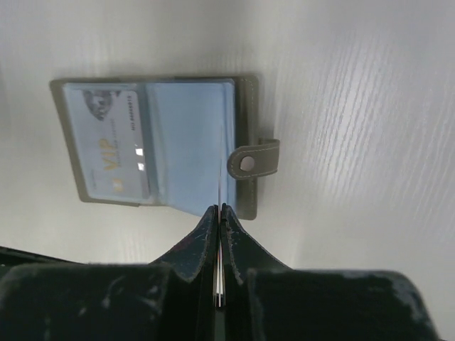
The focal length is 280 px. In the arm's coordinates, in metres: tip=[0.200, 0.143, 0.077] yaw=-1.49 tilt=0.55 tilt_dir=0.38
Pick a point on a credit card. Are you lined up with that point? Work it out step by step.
Credit card: at (103, 110)
Spot straight below the gripper: (232, 180)
Error right in the image ≈ -0.100 m
Error up in the image ≈ 0.042 m
Image right, in the arm's axes = (cos(yaw), sin(yaw)) = (cos(-1.49), sin(-1.49)) = (0.081, -0.997)
Image up, in the arm's axes = (-sin(yaw), cos(yaw)) = (0.997, 0.081)
Move = error right × image right + error up × image up = -0.100 × (0.081, -0.997) + 0.042 × (0.997, 0.081) = (0.034, 0.103) m
Target = tip + move = (0.200, 0.143) + (0.034, 0.103) = (0.234, 0.246) m
Length of the move = √(0.034² + 0.103²) = 0.108 m
Lined up (within 0.02 m)? 0.108 ≥ 0.02, so no
